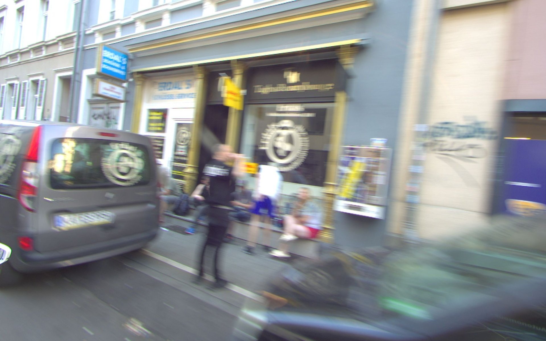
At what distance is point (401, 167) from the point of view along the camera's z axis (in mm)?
4306

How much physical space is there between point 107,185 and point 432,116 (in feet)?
14.6

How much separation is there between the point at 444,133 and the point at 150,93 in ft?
23.9

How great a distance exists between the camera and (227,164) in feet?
11.6

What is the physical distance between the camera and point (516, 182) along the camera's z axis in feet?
11.9

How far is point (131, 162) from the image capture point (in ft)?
13.4

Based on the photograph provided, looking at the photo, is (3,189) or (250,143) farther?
(250,143)

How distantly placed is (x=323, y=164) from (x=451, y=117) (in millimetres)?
6203

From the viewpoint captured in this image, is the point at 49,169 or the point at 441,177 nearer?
the point at 49,169

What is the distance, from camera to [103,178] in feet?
10.7

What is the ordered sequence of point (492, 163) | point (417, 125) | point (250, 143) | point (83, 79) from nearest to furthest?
point (492, 163)
point (417, 125)
point (250, 143)
point (83, 79)

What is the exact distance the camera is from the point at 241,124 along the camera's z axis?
608 centimetres

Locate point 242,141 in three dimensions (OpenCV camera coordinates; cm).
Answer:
(-67, -77, 608)

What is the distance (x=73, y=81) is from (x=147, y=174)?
8.38m

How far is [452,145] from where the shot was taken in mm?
4004

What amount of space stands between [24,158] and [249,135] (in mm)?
4250

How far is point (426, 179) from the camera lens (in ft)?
13.6

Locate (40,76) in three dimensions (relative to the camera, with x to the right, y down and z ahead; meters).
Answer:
(-9.34, -3.90, 11.23)

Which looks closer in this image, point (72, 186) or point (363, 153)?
point (72, 186)

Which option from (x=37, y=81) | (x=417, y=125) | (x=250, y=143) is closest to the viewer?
(x=417, y=125)

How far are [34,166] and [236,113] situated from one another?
3.84 meters

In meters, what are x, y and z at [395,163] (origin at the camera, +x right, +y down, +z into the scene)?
(1.88, -0.21, 4.33)

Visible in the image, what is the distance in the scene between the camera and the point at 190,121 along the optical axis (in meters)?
7.01
